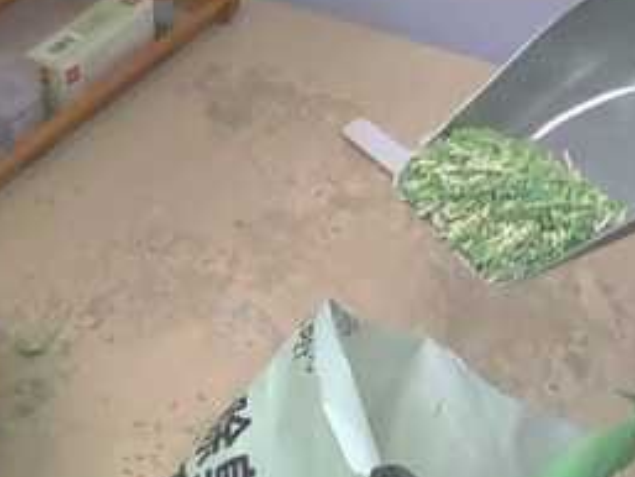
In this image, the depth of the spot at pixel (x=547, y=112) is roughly 36 cm.
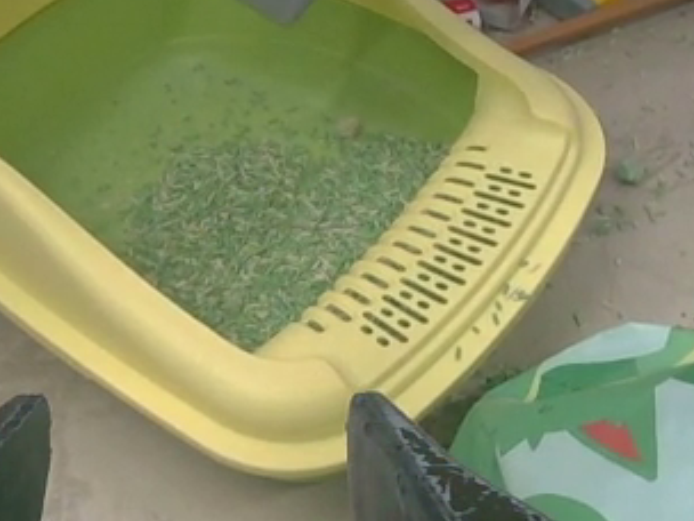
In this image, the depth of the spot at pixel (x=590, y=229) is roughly 54 cm.
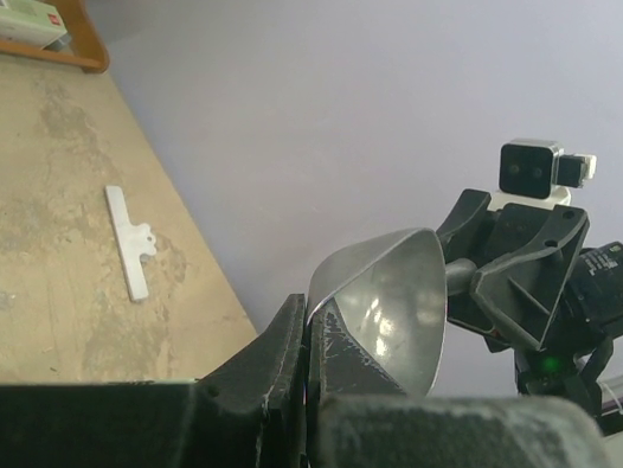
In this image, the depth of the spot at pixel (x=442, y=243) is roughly 30 cm.
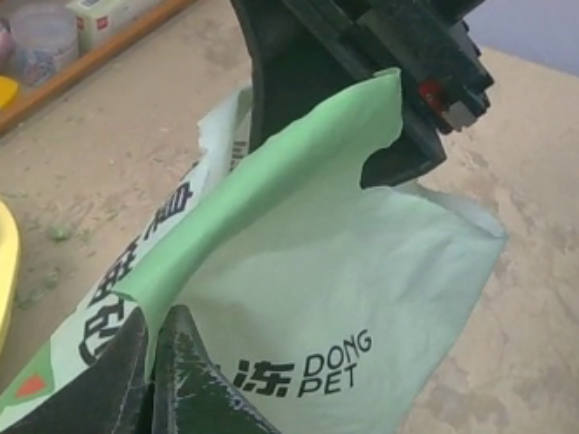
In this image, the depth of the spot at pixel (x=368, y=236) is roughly 20 cm.
